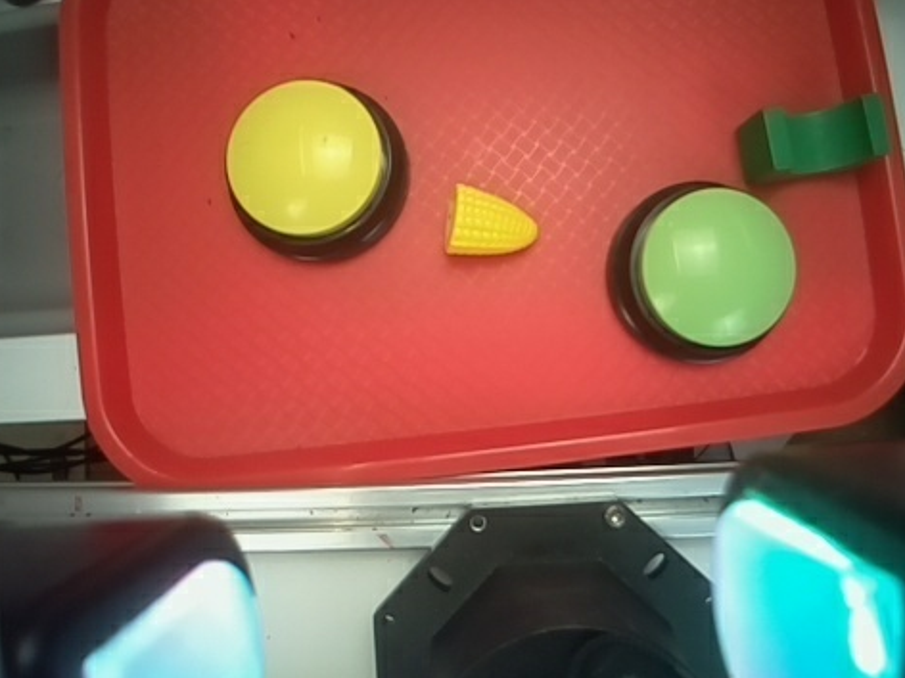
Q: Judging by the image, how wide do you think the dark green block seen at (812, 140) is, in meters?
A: 0.031 m
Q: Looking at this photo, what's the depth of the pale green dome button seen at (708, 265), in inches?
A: 10.8 in
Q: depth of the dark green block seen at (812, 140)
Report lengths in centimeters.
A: 28.9 cm
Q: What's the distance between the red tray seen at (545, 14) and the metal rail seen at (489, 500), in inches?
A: 9.3 in
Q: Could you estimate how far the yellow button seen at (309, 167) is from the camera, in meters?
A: 0.271 m
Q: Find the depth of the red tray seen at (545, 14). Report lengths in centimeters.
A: 30.8 cm
